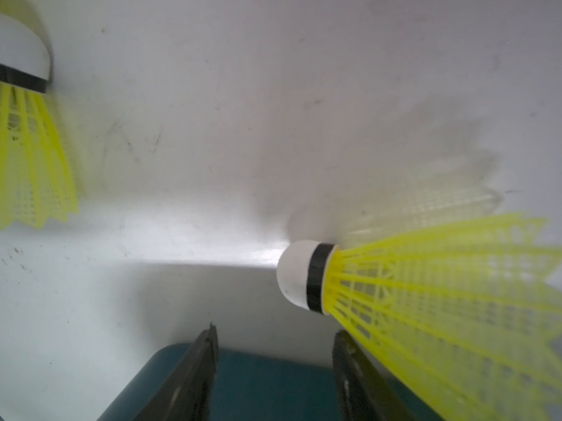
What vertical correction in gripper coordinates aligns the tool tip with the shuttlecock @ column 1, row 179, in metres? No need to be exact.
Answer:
up: 0.05
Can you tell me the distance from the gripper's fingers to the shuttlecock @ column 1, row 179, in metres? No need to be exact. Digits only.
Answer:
0.13
